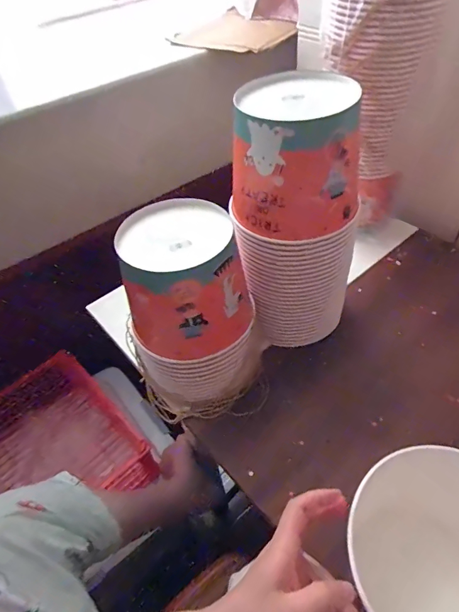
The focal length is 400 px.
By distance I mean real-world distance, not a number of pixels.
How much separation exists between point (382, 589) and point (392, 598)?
11 millimetres

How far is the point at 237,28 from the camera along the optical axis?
111.7 centimetres

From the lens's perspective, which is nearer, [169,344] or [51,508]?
[169,344]

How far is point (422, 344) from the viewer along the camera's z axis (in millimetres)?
626

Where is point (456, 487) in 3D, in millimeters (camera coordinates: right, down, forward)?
(214, 172, 376)

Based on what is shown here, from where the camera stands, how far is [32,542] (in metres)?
0.551

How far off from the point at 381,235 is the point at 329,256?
335 millimetres

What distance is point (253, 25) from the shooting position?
44.27 inches

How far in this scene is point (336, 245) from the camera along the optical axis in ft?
1.686

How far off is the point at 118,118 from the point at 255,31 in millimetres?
592

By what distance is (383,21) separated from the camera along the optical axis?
1.720 ft

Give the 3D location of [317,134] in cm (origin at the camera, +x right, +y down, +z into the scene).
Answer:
(9.0, -17.4, 40.5)

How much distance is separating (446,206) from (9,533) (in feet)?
2.887

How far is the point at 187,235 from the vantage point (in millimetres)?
463

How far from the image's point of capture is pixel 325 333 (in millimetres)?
635

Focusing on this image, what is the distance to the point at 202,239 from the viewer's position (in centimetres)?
46.4

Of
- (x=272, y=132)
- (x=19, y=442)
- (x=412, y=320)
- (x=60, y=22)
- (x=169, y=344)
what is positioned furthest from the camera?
(x=60, y=22)

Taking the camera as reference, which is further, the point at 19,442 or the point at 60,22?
the point at 60,22

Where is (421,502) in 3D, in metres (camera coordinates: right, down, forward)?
(0.193, 0.198, 0.402)

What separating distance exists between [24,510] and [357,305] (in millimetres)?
592

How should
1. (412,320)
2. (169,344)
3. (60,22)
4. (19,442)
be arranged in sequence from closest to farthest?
(169,344) → (412,320) → (19,442) → (60,22)

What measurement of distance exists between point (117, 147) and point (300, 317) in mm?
549

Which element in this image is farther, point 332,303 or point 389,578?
point 332,303
